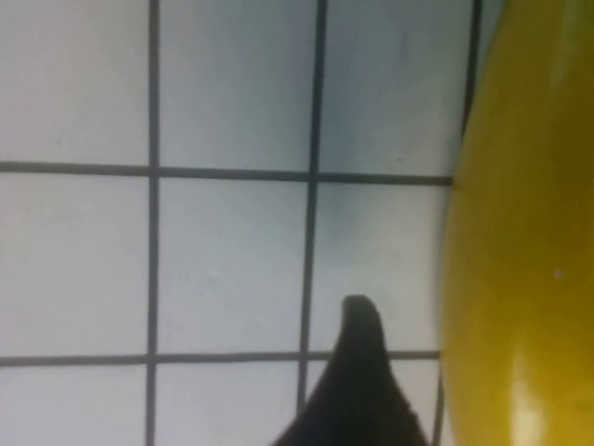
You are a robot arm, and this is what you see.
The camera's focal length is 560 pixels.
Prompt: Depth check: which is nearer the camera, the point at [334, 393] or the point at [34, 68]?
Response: the point at [334, 393]

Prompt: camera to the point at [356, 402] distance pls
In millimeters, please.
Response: 78 mm

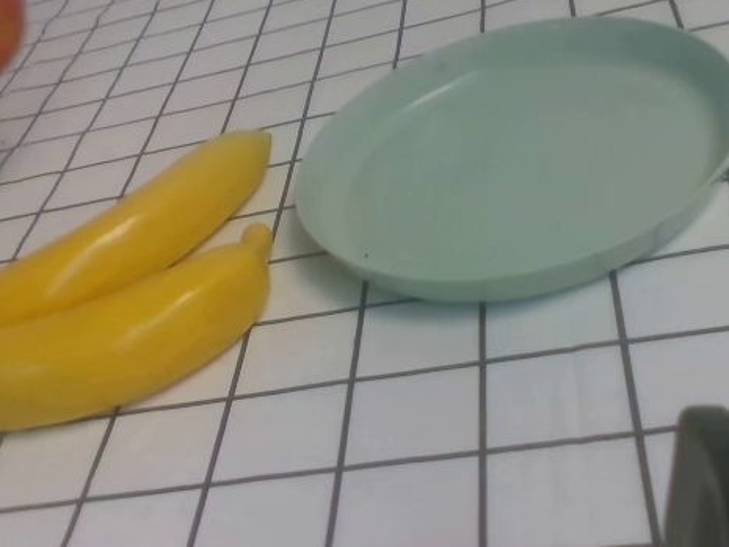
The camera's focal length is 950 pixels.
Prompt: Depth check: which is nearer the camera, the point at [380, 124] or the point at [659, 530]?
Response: the point at [659, 530]

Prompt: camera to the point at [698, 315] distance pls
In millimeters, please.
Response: 316 mm

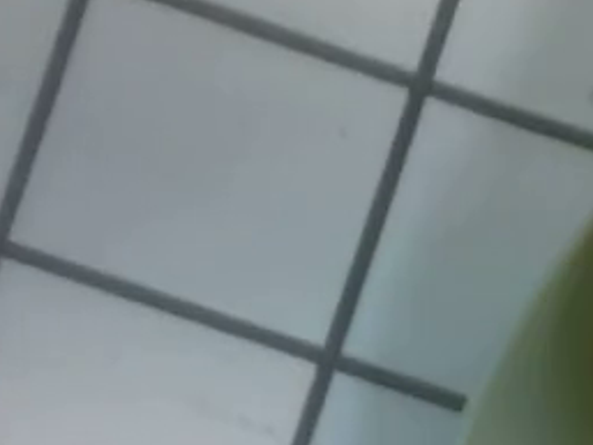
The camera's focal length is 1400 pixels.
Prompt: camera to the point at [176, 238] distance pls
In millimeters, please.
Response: 193 mm

